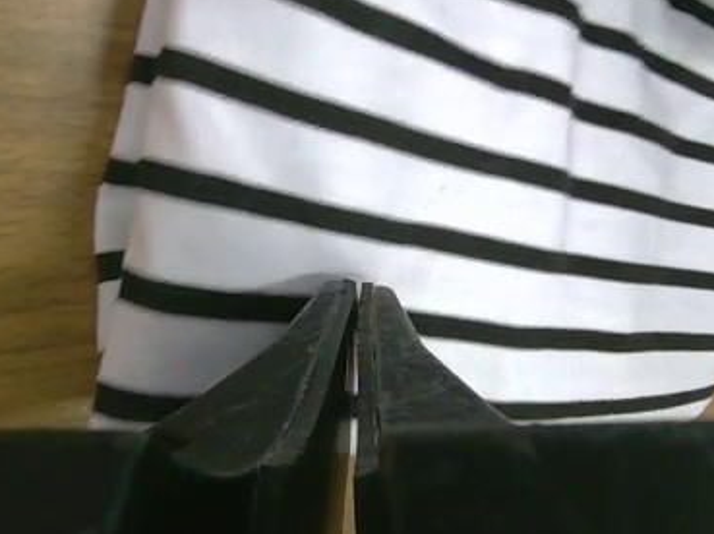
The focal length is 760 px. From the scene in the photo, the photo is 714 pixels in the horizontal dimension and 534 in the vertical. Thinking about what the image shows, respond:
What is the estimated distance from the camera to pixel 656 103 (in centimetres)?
20.1

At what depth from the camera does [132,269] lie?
0.432 ft

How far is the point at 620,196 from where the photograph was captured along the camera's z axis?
20.0 centimetres

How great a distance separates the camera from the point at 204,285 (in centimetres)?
13.7

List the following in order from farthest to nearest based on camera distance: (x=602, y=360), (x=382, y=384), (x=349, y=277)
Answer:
(x=602, y=360) > (x=349, y=277) > (x=382, y=384)

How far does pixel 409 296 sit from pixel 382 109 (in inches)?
1.64

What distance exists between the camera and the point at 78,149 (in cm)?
13.4

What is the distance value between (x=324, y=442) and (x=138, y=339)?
6.5 centimetres

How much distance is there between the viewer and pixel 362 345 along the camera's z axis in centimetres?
10.8

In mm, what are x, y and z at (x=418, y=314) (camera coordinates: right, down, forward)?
(14, 10, 168)

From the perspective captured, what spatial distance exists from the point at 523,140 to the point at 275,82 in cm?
6.4

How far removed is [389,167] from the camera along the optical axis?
0.504 ft

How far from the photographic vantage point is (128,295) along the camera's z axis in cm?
13.2

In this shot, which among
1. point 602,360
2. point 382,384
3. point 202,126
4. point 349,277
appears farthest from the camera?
point 602,360

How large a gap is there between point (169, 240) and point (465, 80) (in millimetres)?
71

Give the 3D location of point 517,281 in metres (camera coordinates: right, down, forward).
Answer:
(0.039, 0.003, 0.182)

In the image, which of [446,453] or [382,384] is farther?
[382,384]

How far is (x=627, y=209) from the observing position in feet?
0.67

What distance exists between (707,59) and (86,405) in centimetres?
18.2

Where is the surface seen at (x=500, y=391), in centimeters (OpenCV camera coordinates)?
(3.5, 3.0, 18.7)

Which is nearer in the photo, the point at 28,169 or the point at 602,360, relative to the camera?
the point at 28,169

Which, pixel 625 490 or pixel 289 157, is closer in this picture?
pixel 625 490

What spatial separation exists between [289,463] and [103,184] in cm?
8.8
